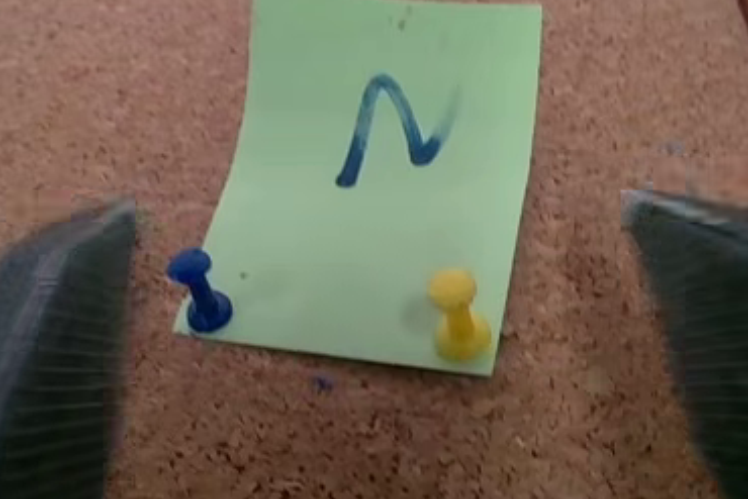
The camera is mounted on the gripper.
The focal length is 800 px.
If the robot picked up the blue pushpin at (209, 306), it would carry it to the yellow pushpin at (461, 332) by moving it to the right in the frame.
To reach the blue pushpin at (209, 306), the green note would have to move horizontally in the image, toward the left.
The yellow pushpin at (461, 332) is the target; the vertical direction the green note needs to travel in the image is down.
